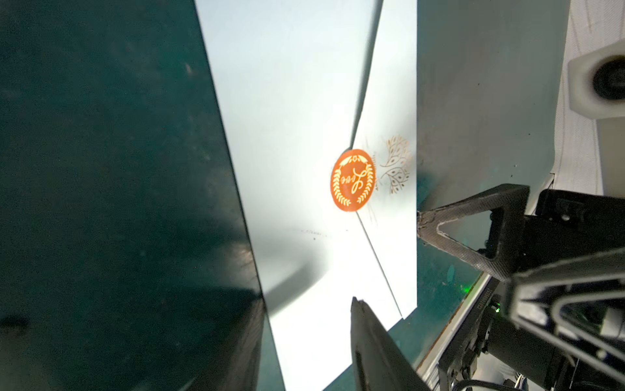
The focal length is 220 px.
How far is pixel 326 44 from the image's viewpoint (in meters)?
0.089

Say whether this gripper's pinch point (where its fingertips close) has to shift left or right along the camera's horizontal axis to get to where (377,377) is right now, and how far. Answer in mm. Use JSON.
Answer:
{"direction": "right", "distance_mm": 22}

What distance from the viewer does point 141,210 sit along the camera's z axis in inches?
2.54

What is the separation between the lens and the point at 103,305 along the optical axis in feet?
0.208

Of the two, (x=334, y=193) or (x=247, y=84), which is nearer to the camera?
(x=247, y=84)

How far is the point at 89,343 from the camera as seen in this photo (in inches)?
2.48

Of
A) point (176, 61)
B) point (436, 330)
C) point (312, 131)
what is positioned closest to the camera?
point (176, 61)

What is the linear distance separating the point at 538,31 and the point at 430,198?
0.771 feet

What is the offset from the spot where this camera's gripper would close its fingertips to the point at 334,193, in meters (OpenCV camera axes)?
(0.012, -0.049, 0.009)

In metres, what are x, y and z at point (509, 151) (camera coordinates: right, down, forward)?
(0.222, -0.039, 0.241)

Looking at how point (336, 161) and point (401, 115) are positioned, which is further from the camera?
point (401, 115)

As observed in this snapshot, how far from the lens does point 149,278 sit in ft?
0.225

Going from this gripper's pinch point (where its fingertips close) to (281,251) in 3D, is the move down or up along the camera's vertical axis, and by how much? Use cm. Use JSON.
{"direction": "up", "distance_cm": 2.6}

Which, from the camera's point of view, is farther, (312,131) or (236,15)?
(312,131)

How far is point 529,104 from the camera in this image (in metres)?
0.253

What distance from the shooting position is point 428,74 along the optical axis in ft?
0.432

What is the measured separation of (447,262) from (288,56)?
0.207 meters

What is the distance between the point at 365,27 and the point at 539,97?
31.6cm

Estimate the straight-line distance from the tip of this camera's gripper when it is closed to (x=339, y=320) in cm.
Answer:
3.8

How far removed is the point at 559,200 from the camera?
5.74 inches

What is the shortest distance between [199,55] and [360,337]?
0.108 metres

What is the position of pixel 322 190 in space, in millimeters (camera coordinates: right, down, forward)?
(6, 1, 101)

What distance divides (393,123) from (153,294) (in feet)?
0.419

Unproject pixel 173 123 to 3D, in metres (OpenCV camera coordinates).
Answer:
(-0.041, -0.018, 0.065)

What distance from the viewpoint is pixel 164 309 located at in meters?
0.073

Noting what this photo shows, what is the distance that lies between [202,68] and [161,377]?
0.322 ft

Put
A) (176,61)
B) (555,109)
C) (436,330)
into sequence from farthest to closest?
1. (555,109)
2. (436,330)
3. (176,61)
